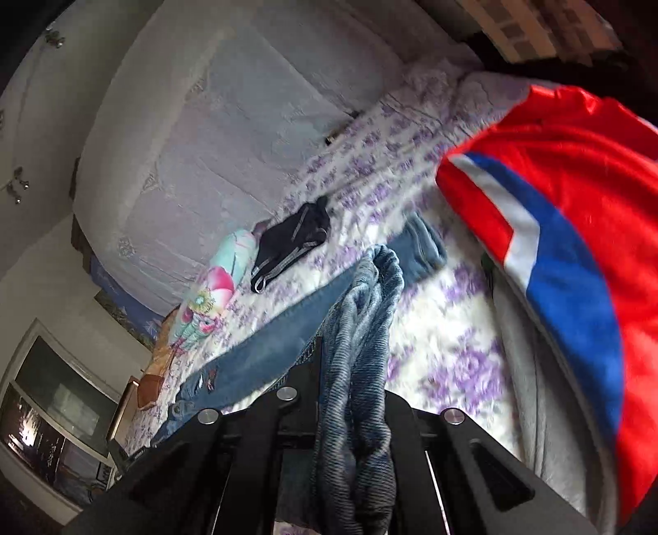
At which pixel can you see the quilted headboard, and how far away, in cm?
(198,156), 78.1 cm

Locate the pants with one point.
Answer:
(263, 354)

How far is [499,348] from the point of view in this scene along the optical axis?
0.147 metres

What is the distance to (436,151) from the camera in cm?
42.4

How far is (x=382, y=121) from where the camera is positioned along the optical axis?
0.580 m

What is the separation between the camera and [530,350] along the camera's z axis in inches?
4.67

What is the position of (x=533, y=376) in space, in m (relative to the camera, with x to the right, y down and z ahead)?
(0.122, 0.057, 0.108)

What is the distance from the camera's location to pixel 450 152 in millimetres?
269

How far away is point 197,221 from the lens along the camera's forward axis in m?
0.961

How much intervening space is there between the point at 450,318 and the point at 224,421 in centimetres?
18.8

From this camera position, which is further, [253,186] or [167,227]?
[167,227]

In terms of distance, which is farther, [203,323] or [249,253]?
[249,253]

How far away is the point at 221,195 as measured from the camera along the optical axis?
0.888 meters

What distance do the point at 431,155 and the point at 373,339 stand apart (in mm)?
465

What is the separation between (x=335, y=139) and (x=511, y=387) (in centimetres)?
76.9

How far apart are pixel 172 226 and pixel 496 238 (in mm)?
1182

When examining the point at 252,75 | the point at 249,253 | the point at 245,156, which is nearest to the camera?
the point at 252,75

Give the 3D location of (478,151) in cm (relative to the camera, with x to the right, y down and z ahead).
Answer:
(15.8, -13.9, 21.2)

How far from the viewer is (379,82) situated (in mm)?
555
